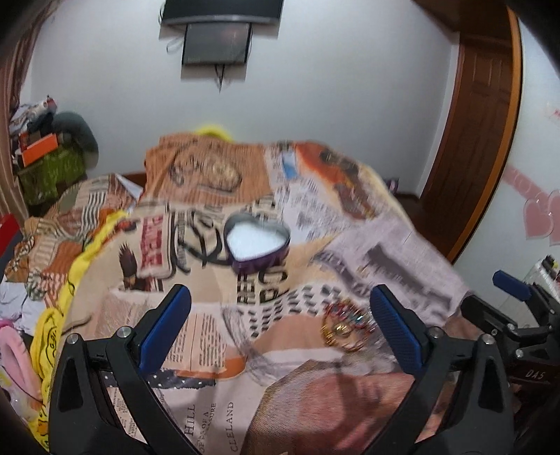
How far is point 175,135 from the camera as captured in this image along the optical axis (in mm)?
640

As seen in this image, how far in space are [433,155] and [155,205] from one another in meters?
2.331

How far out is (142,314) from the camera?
19.7 cm

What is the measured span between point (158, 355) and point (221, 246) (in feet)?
0.863

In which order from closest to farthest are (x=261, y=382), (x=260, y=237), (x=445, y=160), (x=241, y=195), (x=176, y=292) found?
(x=176, y=292) → (x=261, y=382) → (x=260, y=237) → (x=241, y=195) → (x=445, y=160)

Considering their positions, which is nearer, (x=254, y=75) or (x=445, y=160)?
(x=254, y=75)

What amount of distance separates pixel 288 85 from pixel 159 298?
55.64 inches

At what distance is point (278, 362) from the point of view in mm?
159

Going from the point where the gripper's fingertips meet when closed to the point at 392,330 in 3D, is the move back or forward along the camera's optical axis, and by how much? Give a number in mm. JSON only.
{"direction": "back", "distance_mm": 50}

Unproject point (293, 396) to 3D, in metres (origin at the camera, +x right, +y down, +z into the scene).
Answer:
(0.010, 0.133, 0.130)

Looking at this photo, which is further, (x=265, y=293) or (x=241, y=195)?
(x=241, y=195)

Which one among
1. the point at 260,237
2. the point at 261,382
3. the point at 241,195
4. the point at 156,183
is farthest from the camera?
the point at 241,195

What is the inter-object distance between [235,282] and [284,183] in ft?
1.470

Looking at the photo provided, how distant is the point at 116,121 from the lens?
101.6cm

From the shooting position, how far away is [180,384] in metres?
0.147

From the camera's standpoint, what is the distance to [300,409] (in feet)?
0.389

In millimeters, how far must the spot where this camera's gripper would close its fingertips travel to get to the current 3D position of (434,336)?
93

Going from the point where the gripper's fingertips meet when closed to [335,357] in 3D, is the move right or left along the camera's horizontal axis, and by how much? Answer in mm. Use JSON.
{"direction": "right", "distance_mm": 50}

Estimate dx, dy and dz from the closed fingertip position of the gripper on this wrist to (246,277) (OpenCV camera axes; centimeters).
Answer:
(-4.7, 3.7, 16.1)

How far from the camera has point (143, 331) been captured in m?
0.065

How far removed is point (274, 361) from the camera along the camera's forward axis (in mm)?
161

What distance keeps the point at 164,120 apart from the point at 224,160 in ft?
3.022

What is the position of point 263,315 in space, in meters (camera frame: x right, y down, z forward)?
(-0.020, 0.104, 0.235)

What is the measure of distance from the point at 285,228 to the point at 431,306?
250mm

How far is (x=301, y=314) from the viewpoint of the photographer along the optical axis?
0.682 ft

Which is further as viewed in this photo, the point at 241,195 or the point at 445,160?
the point at 445,160

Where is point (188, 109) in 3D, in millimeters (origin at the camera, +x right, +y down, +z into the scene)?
(-590, -746, 1144)
